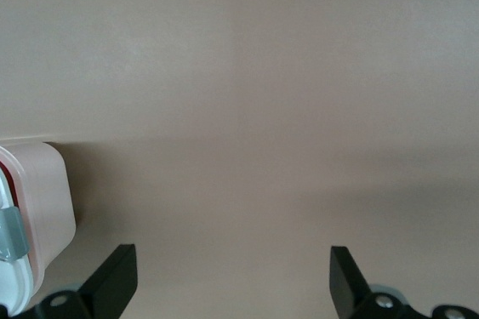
<question>State the lateral offset of the white lid near [8, 273] with respect to the gripper tips. Reply in plain English.</question>
<answer>Something like 324 millimetres to the left.</answer>
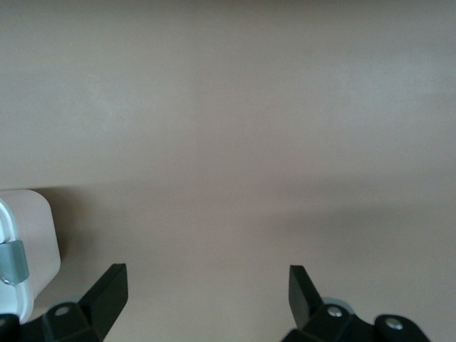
<question>State the lateral offset of the white lid near [16, 298] with respect to the gripper tips. Reply in plain English.</question>
<answer>Something like 319 millimetres to the left.</answer>
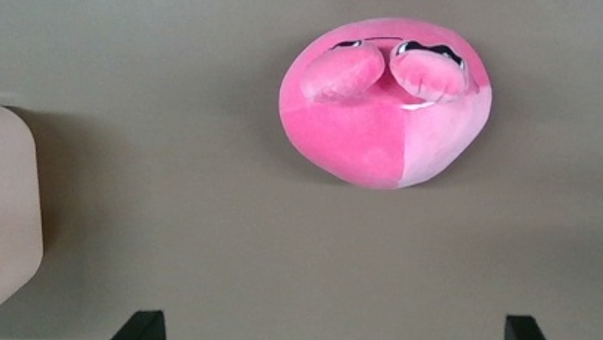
<question>State the lateral offset of the hot-pink toy near [386, 96] with respect to the gripper tips. Reply in plain English.</question>
<answer>Something like 19 millimetres to the right.</answer>
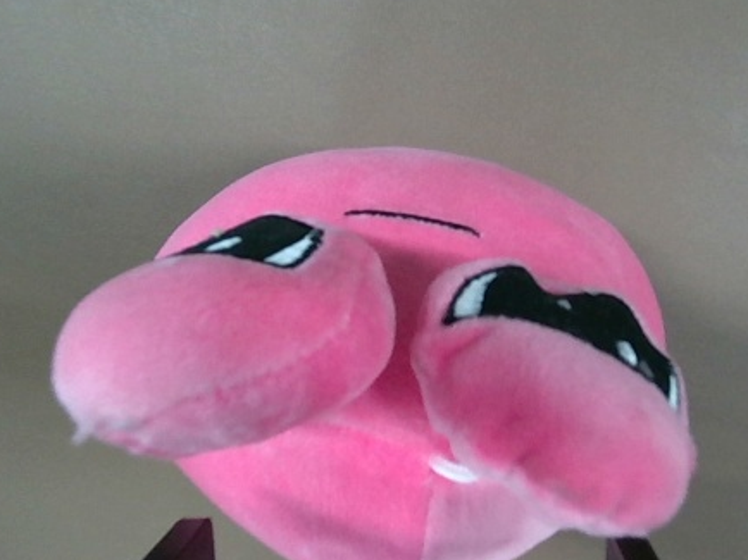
<question>State the lateral offset of the hot-pink toy near [309, 397] with respect to the gripper tips. Reply in plain English.</question>
<answer>Something like 16 millimetres to the left.</answer>
